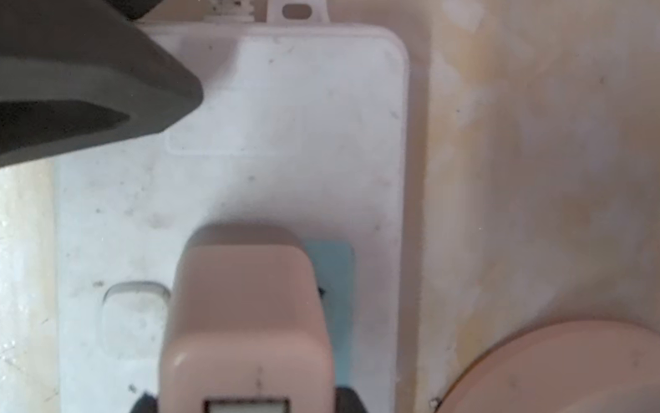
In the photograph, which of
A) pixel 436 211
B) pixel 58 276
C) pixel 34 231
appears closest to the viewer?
pixel 58 276

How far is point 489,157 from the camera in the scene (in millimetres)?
166

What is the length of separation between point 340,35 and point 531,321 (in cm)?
10.5

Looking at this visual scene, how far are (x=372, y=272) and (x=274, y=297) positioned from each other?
0.044 meters

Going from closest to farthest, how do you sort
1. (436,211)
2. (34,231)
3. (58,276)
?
(58,276) → (34,231) → (436,211)

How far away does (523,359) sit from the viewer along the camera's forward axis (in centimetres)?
17.3

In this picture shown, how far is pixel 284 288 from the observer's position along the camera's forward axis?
9.6cm

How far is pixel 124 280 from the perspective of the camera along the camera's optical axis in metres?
0.123

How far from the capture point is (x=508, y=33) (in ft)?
0.514

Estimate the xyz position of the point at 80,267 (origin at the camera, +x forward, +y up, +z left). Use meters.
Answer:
(0.120, -0.012, 0.055)

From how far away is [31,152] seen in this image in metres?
0.088

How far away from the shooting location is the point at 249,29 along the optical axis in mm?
114

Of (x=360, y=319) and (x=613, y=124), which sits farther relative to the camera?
(x=613, y=124)

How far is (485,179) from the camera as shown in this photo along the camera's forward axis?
0.167m

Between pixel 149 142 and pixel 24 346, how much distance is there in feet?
0.253

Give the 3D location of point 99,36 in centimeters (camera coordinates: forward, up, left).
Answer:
(6.8, 2.1, 3.0)

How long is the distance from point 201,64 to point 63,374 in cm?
7.2

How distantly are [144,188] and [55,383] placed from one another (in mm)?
74

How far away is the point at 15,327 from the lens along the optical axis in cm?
15.1

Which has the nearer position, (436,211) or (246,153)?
(246,153)

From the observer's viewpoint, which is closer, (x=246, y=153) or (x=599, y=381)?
(x=246, y=153)

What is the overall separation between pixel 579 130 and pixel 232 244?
0.108m

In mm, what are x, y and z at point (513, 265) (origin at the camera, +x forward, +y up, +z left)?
(176, -14, -50)
